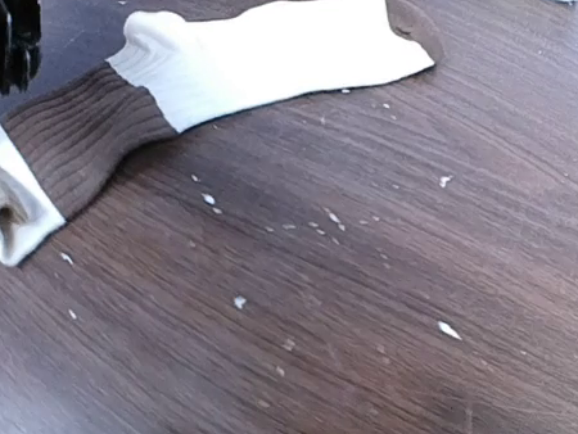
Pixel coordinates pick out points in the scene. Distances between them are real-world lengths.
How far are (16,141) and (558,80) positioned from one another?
314mm

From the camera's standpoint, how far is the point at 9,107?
0.194 metres

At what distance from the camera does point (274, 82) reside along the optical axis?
0.682ft

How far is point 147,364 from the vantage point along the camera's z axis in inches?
5.33

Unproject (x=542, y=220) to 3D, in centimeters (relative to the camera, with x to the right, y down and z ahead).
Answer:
(11.8, 0.0, 17.9)

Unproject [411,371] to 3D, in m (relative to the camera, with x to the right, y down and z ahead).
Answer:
(0.043, 0.053, 0.140)

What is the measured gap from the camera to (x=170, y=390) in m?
0.131

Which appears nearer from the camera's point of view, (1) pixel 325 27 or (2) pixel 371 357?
(2) pixel 371 357

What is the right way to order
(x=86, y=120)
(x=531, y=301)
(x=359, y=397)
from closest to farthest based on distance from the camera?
(x=359, y=397)
(x=531, y=301)
(x=86, y=120)

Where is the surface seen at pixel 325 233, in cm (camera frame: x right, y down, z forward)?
(1.4, 0.6, 16.7)

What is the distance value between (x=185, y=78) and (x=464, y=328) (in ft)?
0.549

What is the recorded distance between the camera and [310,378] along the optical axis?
13.7 cm

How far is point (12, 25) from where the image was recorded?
14.3 centimetres

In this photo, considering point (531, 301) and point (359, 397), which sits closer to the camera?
point (359, 397)

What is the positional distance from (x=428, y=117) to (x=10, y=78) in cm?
19.6

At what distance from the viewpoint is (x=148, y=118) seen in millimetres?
185

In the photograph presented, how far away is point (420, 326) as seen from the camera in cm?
14.9

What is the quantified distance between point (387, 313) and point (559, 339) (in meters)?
0.076

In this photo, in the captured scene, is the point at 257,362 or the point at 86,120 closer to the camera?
the point at 257,362

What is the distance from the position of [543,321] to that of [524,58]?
7.22 inches

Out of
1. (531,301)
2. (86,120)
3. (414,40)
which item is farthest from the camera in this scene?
(414,40)

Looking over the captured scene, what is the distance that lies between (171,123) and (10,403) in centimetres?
13.3

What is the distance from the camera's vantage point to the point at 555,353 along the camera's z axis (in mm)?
145
